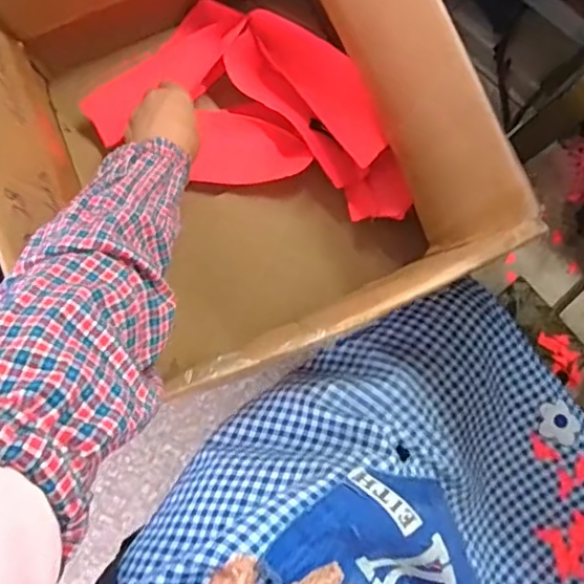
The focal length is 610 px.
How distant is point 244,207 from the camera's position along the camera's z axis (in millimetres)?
666

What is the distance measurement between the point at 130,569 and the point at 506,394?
13.10 inches

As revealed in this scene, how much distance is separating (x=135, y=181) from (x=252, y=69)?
10.06 inches

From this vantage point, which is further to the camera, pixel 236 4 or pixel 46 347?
pixel 236 4

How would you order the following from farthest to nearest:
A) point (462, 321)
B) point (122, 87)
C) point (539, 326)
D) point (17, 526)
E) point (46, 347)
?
point (539, 326), point (122, 87), point (462, 321), point (46, 347), point (17, 526)

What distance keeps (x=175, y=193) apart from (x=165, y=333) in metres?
0.122

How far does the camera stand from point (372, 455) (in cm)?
45.9

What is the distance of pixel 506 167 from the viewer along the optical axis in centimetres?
41.8

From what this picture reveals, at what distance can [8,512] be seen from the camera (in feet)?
0.757

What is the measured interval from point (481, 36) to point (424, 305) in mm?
713

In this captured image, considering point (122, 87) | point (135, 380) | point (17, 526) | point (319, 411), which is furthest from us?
point (122, 87)

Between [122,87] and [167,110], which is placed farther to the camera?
[122,87]

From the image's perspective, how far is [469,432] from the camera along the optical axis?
528mm

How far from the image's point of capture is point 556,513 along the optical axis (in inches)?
22.03

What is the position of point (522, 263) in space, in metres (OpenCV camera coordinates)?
(0.372, -0.052, 1.002)

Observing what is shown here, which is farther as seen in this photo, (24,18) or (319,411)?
(24,18)

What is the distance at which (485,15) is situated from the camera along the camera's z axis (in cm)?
101.9

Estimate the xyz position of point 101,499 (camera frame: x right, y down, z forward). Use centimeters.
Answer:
(-29.0, 30.6, 96.9)

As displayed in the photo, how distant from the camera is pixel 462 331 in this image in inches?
21.02

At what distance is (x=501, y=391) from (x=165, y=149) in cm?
35.5

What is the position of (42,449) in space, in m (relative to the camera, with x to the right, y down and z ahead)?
(-0.100, 0.061, 0.252)

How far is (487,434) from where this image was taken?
0.547 metres
